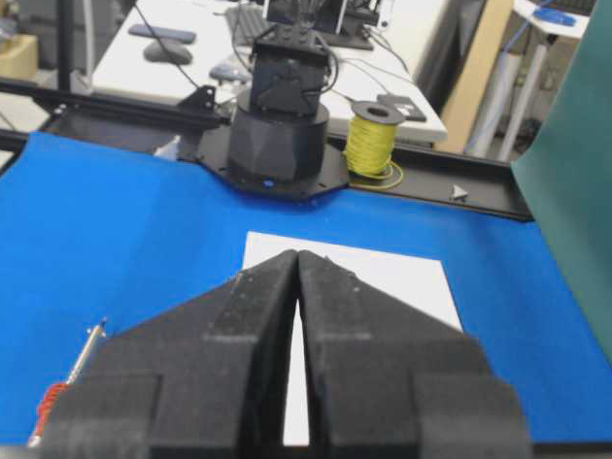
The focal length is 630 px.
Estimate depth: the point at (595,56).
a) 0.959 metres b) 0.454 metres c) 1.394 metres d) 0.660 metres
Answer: d
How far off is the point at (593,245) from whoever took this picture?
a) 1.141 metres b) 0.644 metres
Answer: b
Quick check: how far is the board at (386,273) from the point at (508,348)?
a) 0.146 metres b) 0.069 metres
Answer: a
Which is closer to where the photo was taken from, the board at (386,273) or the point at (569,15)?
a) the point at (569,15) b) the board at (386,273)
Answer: b
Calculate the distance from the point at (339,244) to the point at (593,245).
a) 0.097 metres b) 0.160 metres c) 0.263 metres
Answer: c
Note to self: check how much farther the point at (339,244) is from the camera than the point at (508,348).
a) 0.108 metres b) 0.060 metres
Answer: a
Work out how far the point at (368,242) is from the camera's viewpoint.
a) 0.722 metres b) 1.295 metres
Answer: a
